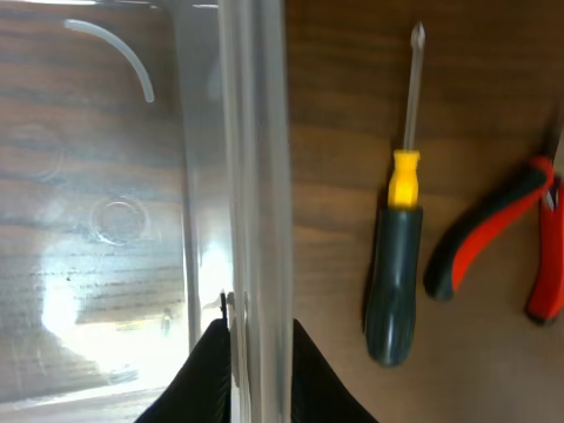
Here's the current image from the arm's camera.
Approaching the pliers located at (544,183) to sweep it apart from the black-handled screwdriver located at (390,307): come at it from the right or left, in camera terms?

Left.

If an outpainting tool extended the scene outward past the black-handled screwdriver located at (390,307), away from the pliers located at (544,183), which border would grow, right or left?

Left.

